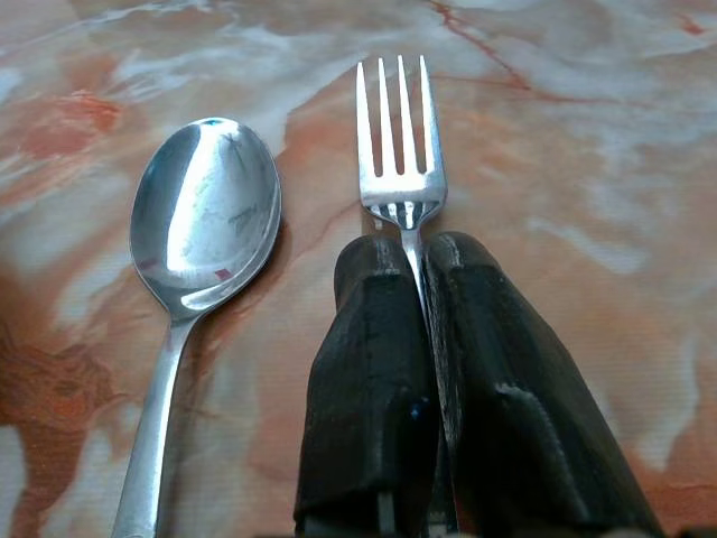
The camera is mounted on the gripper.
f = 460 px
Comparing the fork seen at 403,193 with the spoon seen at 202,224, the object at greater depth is the fork.
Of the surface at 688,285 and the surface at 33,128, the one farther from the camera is the surface at 33,128.
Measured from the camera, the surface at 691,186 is 134 mm away.
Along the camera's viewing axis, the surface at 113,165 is 153 mm out.
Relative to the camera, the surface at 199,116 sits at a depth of 168 mm.
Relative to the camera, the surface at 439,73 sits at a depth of 179 mm.
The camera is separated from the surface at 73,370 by 104 mm.
